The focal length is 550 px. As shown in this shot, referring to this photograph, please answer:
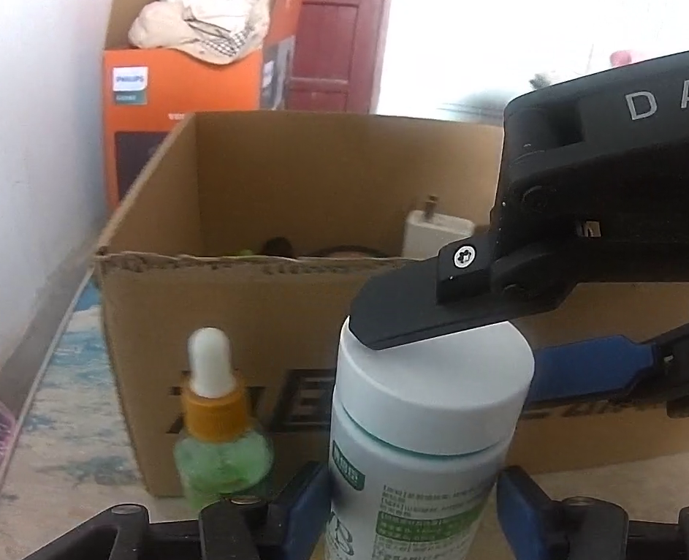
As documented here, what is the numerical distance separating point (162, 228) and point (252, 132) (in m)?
0.11

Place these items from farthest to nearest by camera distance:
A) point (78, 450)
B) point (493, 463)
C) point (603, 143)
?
point (78, 450) > point (493, 463) > point (603, 143)

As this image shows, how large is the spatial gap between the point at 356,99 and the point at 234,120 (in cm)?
173.0

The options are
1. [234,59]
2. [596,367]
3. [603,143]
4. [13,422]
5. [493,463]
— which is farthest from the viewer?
[234,59]

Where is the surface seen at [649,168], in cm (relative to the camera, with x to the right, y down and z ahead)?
(4.4, -1.7, 7.0)

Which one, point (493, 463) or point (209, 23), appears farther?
point (209, 23)

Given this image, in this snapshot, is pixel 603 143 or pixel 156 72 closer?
pixel 603 143

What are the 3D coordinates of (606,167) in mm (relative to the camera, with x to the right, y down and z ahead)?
(38, -17, 72)

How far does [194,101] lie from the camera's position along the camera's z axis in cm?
121.7

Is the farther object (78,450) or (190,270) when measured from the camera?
(78,450)

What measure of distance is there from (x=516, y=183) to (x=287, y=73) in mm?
1545

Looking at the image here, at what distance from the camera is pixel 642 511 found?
206mm

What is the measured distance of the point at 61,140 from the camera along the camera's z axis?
3.785ft

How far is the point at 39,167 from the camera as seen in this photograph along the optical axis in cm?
106.9

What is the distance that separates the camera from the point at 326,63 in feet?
6.21

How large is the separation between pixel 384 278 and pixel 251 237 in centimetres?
25.9

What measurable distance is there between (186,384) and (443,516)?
88mm

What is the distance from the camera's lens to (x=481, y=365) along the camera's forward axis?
121 mm

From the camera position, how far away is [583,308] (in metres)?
0.18

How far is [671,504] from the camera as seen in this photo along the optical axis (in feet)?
0.68

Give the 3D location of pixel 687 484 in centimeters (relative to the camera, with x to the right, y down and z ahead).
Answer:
(16.9, 9.9, 21.9)

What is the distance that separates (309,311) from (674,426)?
0.19 m

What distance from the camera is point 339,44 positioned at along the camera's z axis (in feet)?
6.10
